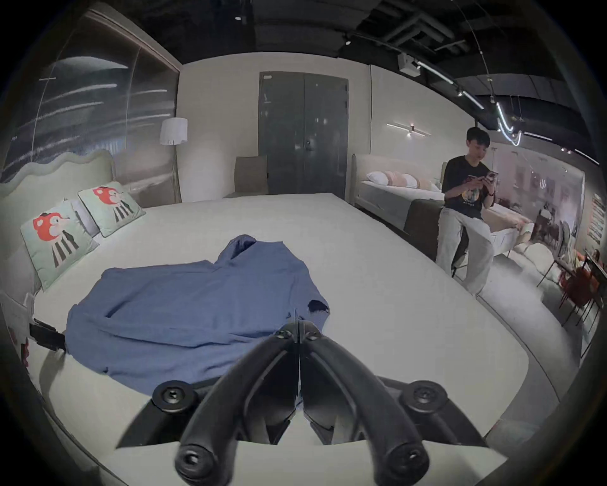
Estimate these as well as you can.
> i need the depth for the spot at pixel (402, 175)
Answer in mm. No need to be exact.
It's roughly 2491 mm from the lens.
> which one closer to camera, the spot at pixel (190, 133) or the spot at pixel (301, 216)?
It looks like the spot at pixel (301, 216) is nearer.
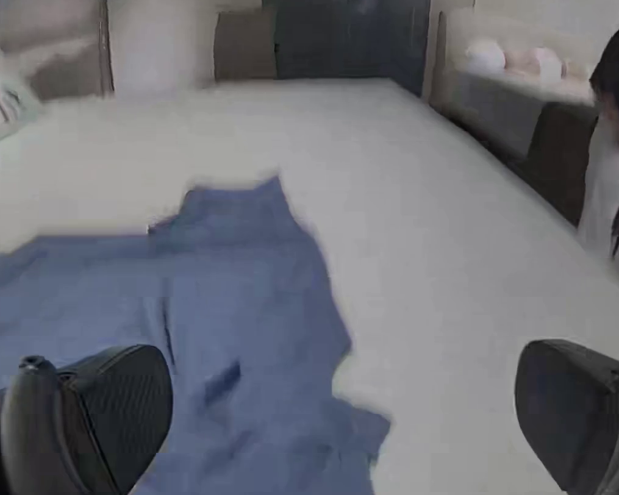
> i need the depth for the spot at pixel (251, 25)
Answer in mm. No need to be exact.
It's roughly 1716 mm from the lens.
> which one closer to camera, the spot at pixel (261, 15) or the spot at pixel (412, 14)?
It looks like the spot at pixel (261, 15) is nearer.
